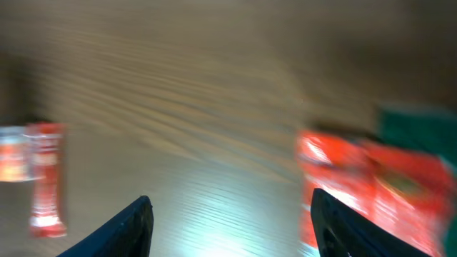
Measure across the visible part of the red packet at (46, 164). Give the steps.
True size ≈ 15.5 cm
Opposite edges: (45, 123), (48, 236)
Apparent size = √((48 - 45)² + (236 - 123)²) = 113 px
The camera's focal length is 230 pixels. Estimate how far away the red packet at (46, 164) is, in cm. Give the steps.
Distance = focal length · true size / apparent size = 230 · 15.5 / 113 = 31.5 cm
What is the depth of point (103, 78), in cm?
31.5
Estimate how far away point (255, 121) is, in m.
0.26
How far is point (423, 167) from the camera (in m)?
0.19
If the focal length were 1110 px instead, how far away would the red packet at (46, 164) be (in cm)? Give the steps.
Distance = focal length · true size / apparent size = 1110 · 15.5 / 113 = 152.3 cm
